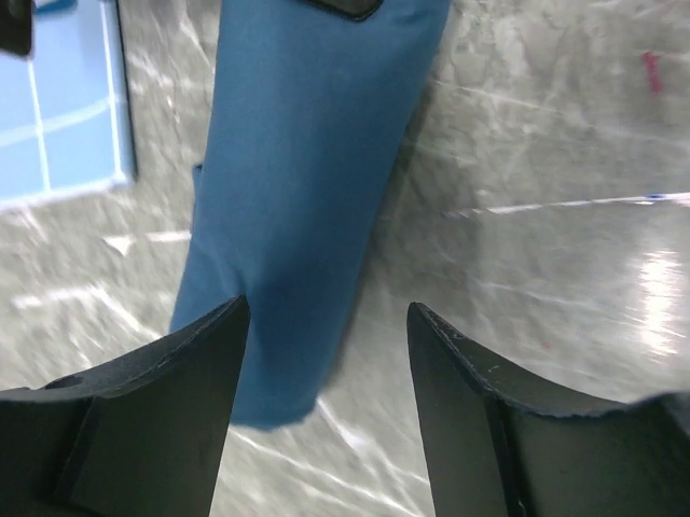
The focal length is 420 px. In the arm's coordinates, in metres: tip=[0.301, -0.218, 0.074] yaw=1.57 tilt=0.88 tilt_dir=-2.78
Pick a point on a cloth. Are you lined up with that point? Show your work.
Cloth: at (319, 88)
Where the gripper would land if it went straight down: (383, 289)
Gap right in the picture ≈ -0.005 m
Gap up in the picture ≈ 0.079 m
Picture right, in the arm's axes = (cos(yaw), sin(yaw)) = (cos(1.57), sin(1.57)) = (0.001, 1.000)
Picture up, in the arm's axes = (-sin(yaw), cos(yaw)) = (-1.000, 0.001)
Move = gap right × picture right + gap up × picture up = -0.005 × (0.001, 1.000) + 0.079 × (-1.000, 0.001) = (-0.079, -0.005) m
Goal = tip + move = (0.301, -0.218) + (-0.079, -0.005) = (0.222, -0.223) m
Distance to move = √((-0.079)² + (-0.005)²) = 0.079 m
Lined up (within 0.02 m)? 0.079 ≥ 0.02, so no
